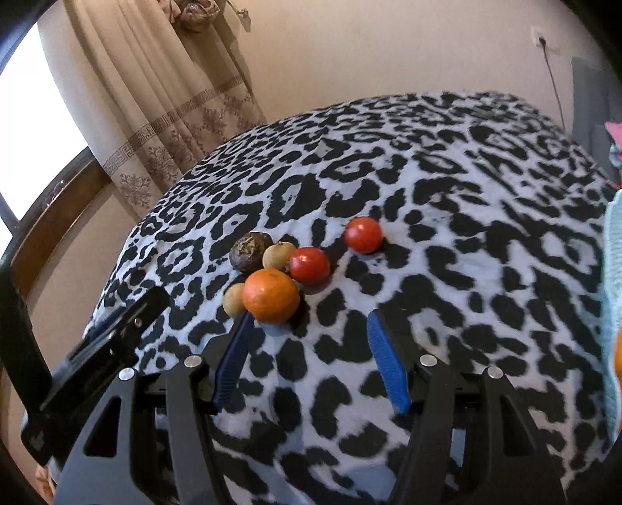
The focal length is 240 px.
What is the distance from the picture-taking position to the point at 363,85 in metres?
0.864

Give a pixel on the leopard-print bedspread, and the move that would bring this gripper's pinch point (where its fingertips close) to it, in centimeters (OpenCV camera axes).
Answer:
(447, 194), offset (11.8, -8.8, 4.6)

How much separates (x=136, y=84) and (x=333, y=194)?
2.590ft

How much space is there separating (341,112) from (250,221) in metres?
0.269

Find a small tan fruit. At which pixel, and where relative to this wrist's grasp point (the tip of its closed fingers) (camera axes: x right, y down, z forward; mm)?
(234, 299), offset (-54, -4, 38)

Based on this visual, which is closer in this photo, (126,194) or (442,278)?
(442,278)

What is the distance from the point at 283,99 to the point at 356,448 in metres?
1.314

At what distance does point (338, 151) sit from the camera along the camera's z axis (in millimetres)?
275

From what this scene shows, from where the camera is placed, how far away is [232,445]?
11.4 cm

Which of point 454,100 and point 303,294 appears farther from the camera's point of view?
point 454,100

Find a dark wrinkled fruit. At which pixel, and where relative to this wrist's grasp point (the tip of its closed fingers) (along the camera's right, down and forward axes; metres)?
(250,252), offset (-0.049, -0.039, 0.066)

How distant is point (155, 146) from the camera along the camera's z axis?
0.560 meters

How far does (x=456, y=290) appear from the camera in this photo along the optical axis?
129 mm

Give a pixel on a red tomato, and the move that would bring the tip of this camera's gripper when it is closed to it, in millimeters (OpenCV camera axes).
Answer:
(310, 265), offset (0, -29, 33)

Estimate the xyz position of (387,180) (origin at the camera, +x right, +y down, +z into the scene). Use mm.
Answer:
(75, -70, 210)

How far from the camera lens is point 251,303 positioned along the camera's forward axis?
14.8cm

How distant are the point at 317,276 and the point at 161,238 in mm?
253

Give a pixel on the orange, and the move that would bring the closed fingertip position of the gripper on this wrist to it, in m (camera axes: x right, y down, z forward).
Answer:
[271,296], offset (-0.024, -0.010, 0.017)

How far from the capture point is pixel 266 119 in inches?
45.53

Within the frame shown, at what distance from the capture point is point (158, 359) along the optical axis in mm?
178

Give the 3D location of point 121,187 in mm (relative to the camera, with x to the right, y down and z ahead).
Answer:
(-591, -212, 565)

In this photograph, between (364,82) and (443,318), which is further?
(364,82)
